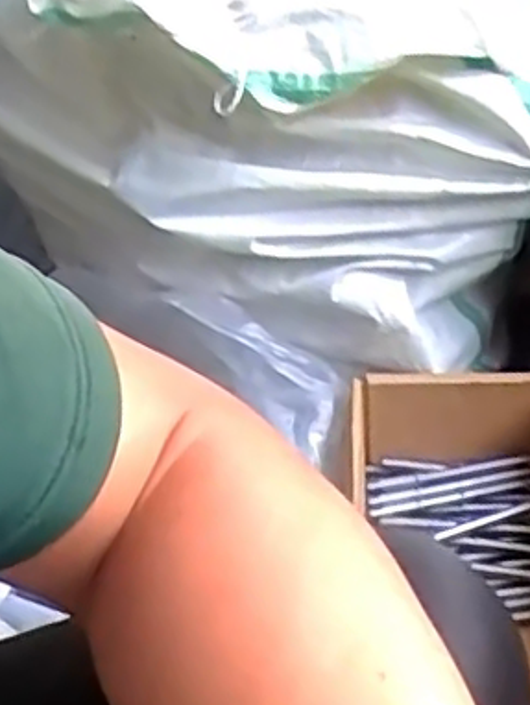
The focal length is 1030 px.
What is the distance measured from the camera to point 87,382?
33.1cm

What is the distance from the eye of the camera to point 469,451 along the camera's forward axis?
0.939m

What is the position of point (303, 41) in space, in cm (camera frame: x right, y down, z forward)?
(3.0, -23.7, 78.9)

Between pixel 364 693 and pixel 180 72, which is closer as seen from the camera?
pixel 364 693

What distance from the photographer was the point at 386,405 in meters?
0.947

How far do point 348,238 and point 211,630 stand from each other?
23.24 inches

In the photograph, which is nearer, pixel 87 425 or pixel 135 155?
pixel 87 425

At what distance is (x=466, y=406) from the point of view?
92.0 cm

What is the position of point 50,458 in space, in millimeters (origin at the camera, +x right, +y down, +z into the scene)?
(-64, 32, 316)

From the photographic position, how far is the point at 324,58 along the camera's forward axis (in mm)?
785

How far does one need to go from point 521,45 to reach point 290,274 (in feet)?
0.880

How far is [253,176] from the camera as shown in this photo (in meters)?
0.854

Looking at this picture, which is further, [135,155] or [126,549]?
[135,155]

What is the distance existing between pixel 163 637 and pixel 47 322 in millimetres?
107

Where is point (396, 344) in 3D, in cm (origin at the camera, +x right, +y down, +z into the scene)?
(11.6, -0.7, 90.7)

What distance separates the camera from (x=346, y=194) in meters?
0.858

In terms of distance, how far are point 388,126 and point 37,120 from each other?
32.8 centimetres

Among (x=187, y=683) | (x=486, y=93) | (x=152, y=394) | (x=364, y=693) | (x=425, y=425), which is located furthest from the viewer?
(x=425, y=425)

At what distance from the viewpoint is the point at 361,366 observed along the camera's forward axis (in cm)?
94.5

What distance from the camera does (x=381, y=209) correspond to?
860 millimetres

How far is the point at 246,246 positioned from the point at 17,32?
277 mm

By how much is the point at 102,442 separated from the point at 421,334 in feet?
1.994

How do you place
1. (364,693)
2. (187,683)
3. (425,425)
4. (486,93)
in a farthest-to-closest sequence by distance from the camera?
(425,425)
(486,93)
(187,683)
(364,693)
